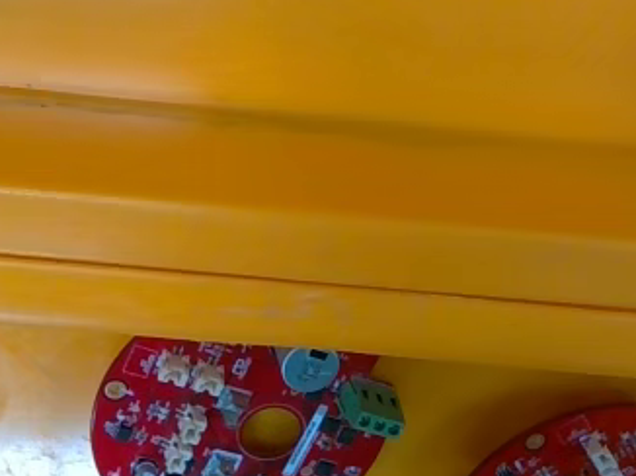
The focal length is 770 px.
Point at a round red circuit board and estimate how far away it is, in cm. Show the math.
Location: (153, 402)
Edge pixels: (93, 432), (377, 454)
Size in the image = √((377 - 93)² + (454 - 432)²) = 285 px
Real size ≈ 8.9 cm
Distance = focal length · real size / size in the image = 770 · 8.9 / 285 = 24.0 cm
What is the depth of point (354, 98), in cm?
21.2
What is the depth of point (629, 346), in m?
0.162
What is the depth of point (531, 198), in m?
0.174
